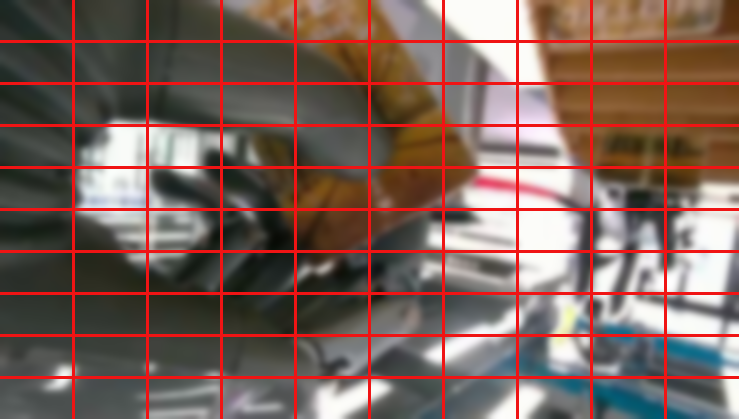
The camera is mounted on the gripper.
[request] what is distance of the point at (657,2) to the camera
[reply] approximately 0.15 meters
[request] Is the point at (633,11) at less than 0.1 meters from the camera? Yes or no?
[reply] no
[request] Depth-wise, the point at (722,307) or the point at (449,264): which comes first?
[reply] the point at (722,307)
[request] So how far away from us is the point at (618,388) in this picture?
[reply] approximately 3.96 meters
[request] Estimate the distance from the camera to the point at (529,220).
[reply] approximately 7.51 meters
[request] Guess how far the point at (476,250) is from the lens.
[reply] approximately 8.04 meters
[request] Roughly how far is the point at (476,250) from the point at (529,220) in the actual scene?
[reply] approximately 1.12 meters
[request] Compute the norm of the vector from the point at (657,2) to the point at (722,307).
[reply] approximately 8.27 meters
